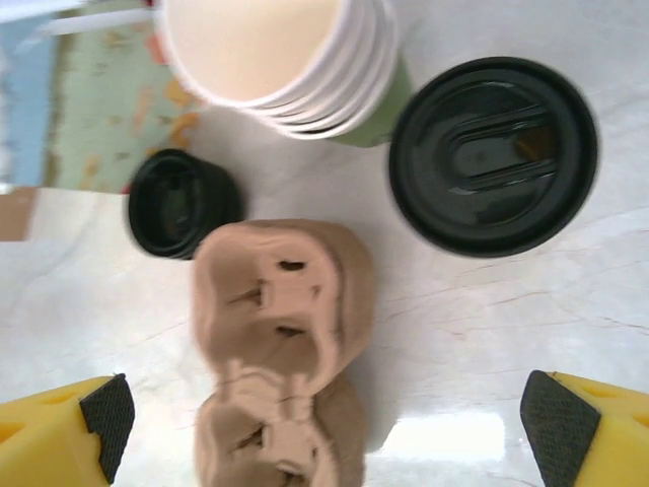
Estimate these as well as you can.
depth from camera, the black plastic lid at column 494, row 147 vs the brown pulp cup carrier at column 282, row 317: closer
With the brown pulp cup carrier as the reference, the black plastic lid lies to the right in the picture.
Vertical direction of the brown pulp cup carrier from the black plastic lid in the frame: down
